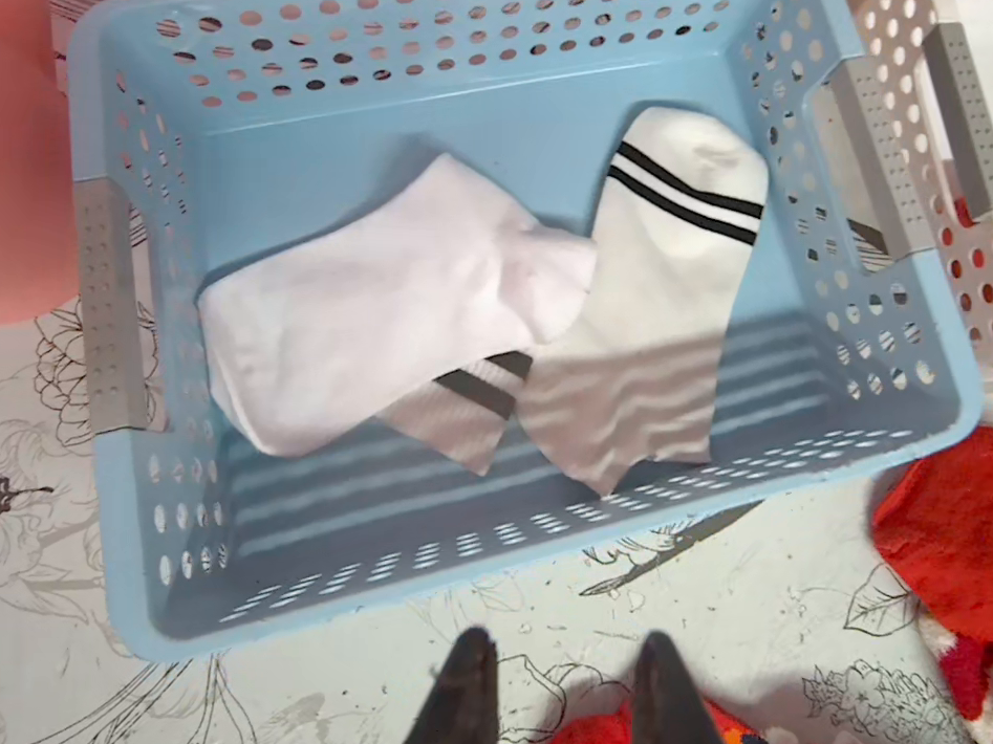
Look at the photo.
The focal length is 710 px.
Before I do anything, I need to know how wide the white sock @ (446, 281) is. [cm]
roughly 7.6 cm
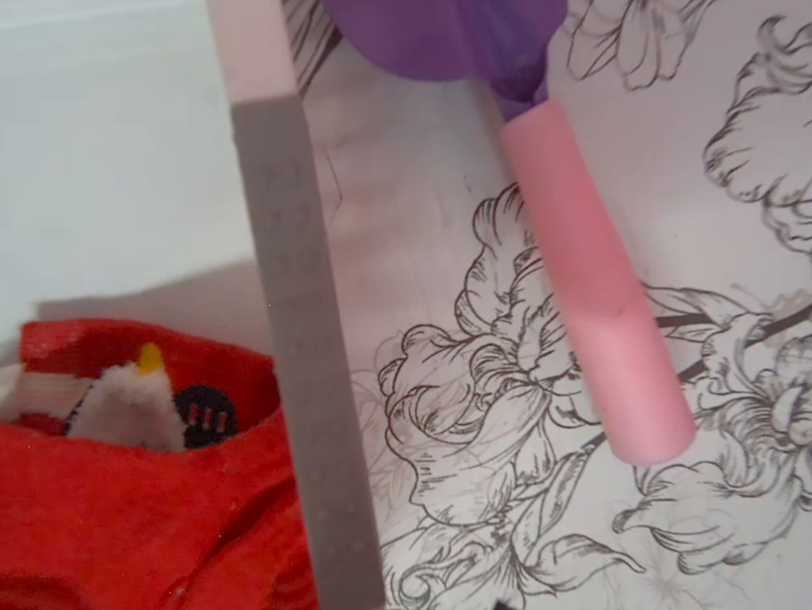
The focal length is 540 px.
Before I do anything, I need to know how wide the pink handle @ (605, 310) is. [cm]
roughly 2.1 cm
